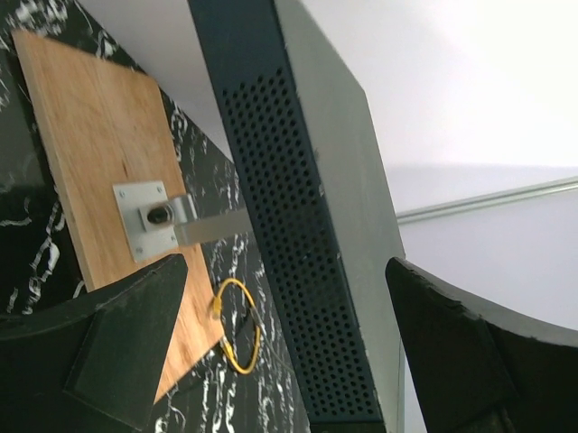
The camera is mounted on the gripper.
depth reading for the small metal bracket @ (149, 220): 0.43 metres
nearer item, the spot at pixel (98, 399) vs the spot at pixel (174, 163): the spot at pixel (98, 399)
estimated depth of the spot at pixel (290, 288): 0.18 metres
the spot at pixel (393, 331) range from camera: 0.28 metres
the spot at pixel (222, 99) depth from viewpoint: 0.18 metres
